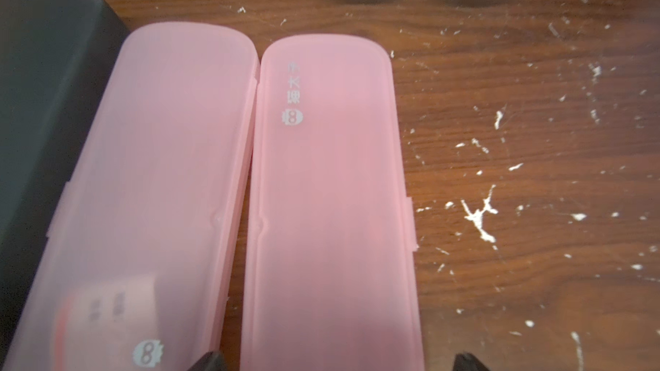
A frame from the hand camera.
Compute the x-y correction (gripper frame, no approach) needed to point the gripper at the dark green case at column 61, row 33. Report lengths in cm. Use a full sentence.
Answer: To line the gripper up with the dark green case at column 61, row 33 in its own frame, it should move 14.3 cm to the left and 11.0 cm up.
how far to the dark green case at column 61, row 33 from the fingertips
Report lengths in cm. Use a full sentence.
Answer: The dark green case at column 61, row 33 sits 20.0 cm from the gripper's fingertips.
